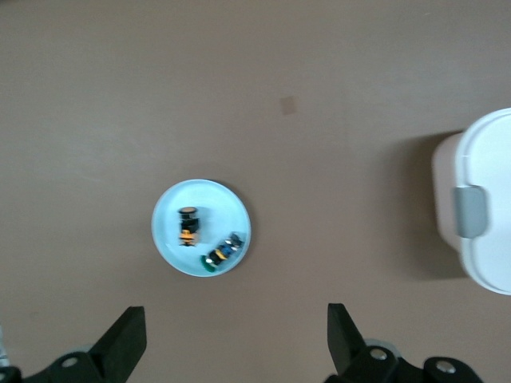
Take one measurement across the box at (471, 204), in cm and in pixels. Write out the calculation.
Real size ≈ 19.7 cm
Edges: (471, 125), (471, 277)
Apparent size = 277 - 125 = 152 px
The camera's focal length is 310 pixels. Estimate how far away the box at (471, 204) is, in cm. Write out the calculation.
Depth = focal length * real size / apparent size = 310 * 19.7 / 152 = 40.2 cm
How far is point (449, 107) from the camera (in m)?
0.52
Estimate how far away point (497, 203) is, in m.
0.38
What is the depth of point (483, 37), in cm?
49.9
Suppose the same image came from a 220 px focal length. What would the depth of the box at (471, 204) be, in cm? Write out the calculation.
Depth = focal length * real size / apparent size = 220 * 19.7 / 152 = 28.5 cm
